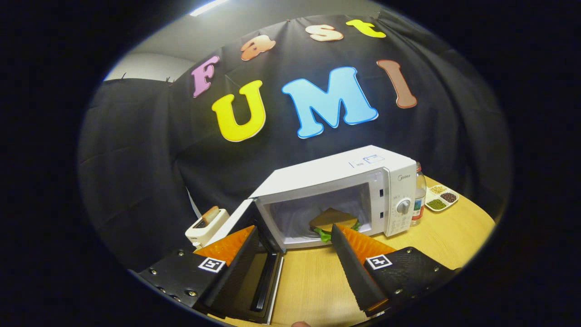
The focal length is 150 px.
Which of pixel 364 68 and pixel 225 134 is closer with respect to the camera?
pixel 364 68

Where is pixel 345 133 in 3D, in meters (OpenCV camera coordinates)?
(0.209, -0.169, 0.578)

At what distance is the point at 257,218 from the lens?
327 millimetres

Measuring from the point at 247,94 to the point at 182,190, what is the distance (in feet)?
2.642

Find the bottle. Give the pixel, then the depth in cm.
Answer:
(419, 193), 27.5 cm

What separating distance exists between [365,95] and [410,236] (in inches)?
24.31

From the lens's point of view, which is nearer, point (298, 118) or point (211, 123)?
point (298, 118)

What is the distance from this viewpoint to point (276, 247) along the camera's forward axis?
35.9 cm

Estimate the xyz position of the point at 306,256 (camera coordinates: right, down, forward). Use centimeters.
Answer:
(3.2, 28.2, 35.2)

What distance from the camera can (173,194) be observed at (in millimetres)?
702

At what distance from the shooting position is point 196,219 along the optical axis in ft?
2.758

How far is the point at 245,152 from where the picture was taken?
69.4 cm

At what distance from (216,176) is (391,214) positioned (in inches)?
32.66

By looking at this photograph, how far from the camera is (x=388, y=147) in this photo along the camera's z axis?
21.72 inches

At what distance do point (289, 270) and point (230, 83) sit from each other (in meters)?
0.967

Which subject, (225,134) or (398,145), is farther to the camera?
(225,134)

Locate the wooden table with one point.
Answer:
(454, 236)

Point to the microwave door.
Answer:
(254, 268)

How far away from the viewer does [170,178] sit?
71.2 centimetres

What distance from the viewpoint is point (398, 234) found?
306mm
